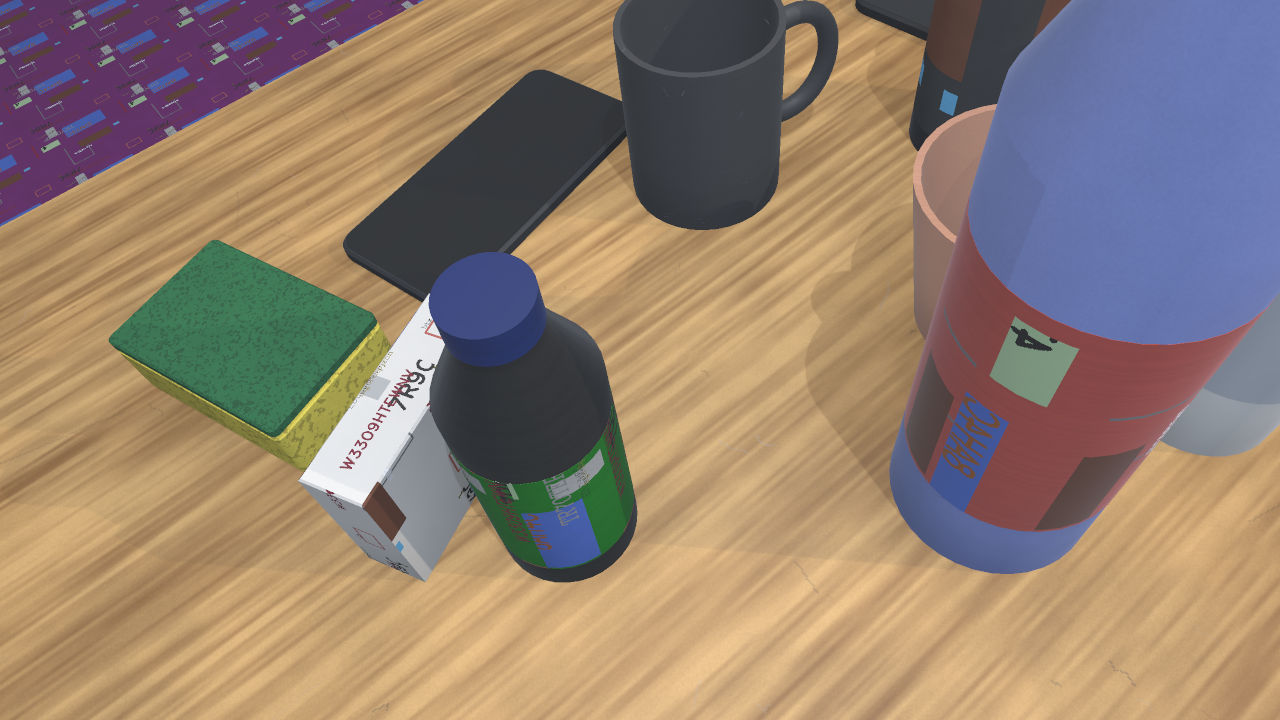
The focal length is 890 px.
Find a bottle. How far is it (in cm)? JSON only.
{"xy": [530, 420], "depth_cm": 25.5}
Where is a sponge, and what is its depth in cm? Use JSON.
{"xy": [255, 350], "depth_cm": 37.6}
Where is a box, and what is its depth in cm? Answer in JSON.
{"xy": [394, 461], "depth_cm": 30.1}
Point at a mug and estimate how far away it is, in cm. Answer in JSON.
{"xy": [712, 116], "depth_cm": 38.1}
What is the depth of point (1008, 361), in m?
0.24
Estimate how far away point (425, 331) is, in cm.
33.0
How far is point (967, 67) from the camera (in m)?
0.40
